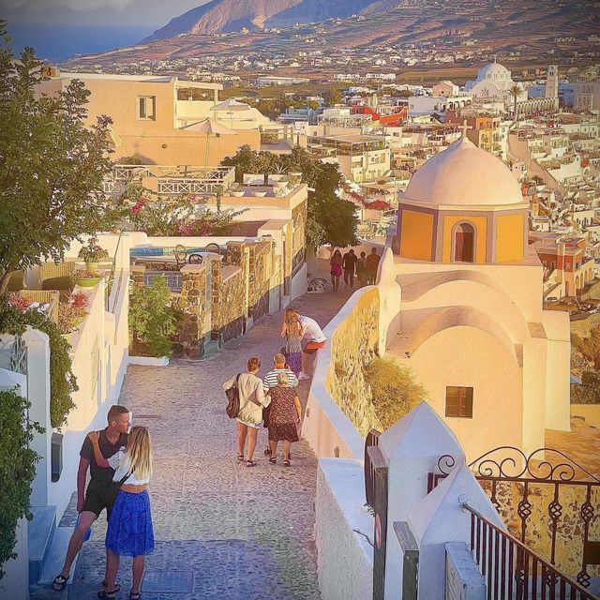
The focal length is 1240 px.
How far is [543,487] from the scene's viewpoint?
2398cm

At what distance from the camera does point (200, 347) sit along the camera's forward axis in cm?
1460

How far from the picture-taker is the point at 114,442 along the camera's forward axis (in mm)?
7105

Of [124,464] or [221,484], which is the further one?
[221,484]

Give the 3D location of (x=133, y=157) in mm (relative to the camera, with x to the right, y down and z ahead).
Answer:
(-5269, -4497, 39344)

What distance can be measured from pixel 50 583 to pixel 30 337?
1.44 m

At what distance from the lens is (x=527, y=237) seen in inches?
979

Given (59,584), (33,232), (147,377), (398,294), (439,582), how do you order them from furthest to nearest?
(398,294)
(147,377)
(33,232)
(59,584)
(439,582)

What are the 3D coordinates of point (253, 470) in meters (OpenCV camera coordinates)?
(-0.36, 1.33, 9.72)

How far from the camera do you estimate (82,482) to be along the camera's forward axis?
279 inches

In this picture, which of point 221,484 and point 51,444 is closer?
point 51,444

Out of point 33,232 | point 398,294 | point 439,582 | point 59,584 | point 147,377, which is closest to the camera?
point 439,582

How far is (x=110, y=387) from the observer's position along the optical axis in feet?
38.3

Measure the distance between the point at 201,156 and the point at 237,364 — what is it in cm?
2918

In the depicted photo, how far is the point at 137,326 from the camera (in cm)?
1414

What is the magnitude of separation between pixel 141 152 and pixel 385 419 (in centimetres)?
2685

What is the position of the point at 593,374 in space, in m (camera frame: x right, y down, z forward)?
(11.31, 2.87, 47.81)

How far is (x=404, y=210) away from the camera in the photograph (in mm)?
25234

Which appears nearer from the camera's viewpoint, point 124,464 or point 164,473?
point 124,464

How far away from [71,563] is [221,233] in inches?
556

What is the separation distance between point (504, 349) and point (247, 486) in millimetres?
13725

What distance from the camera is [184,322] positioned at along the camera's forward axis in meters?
14.5

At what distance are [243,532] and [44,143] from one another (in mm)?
3229
